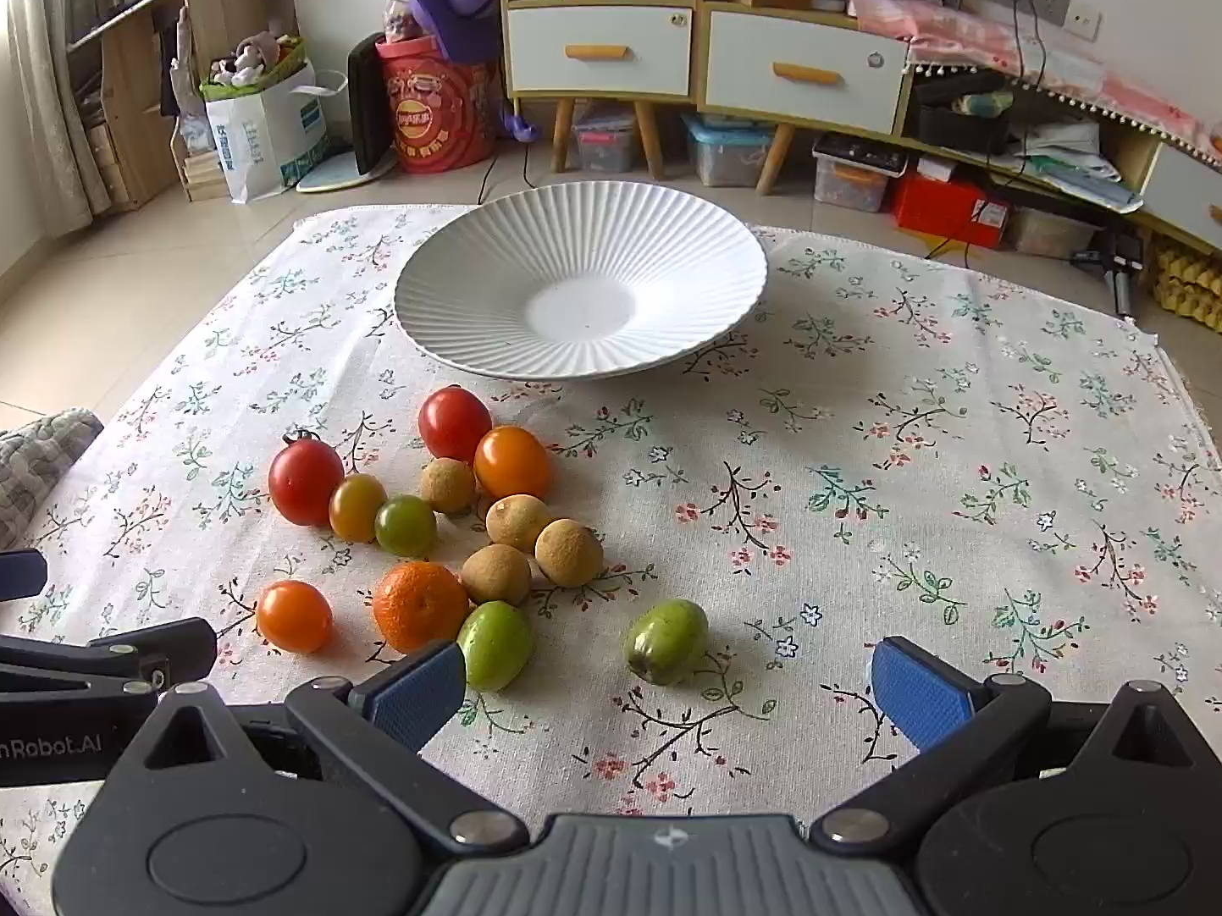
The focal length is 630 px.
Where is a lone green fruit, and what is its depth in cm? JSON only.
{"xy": [666, 641], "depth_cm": 21.6}
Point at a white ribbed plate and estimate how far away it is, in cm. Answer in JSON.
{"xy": [471, 259], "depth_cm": 35.4}
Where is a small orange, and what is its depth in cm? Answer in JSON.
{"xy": [419, 605], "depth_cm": 21.2}
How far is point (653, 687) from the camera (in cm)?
22.7
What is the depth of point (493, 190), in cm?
114.7
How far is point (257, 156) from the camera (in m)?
1.137
